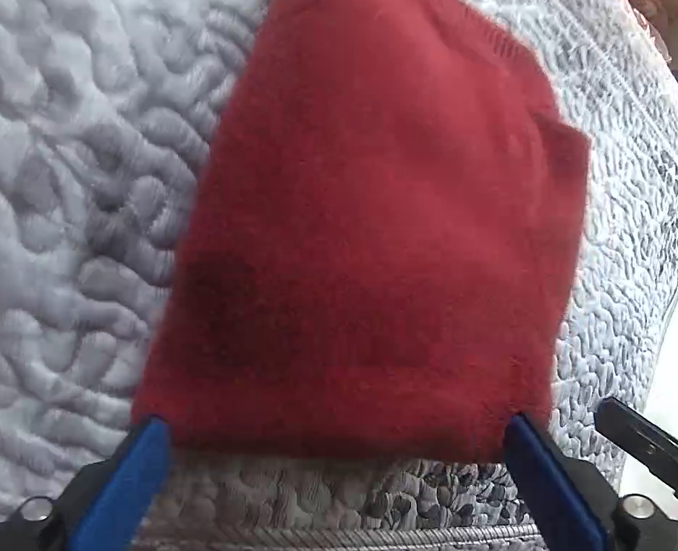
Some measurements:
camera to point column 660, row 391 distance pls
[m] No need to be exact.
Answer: 0.56 metres.
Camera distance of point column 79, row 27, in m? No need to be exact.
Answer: 0.11 metres.
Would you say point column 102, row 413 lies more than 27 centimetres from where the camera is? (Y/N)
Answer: N.
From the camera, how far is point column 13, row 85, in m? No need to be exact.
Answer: 0.10 metres.
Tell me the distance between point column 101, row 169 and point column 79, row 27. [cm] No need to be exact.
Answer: 5 centimetres.
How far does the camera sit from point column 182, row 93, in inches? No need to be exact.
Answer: 5 inches.
